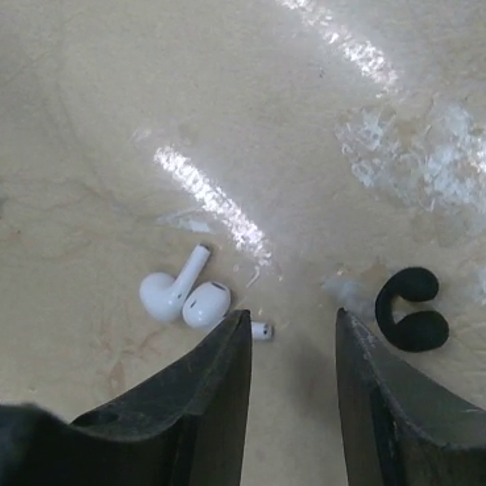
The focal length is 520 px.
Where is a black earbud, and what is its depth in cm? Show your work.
Position in the image: (422, 331)
Endpoints: (400, 271), (419, 350)
Size in pixels = √((419 - 400)² + (350 - 271)²) = 81 px
Real size ≈ 2.6 cm
Depth = focal length × real size / size in pixels = 520 × 2.6 / 81 = 16.7 cm
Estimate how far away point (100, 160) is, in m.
0.20
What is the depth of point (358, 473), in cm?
9.4
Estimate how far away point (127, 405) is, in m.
0.08
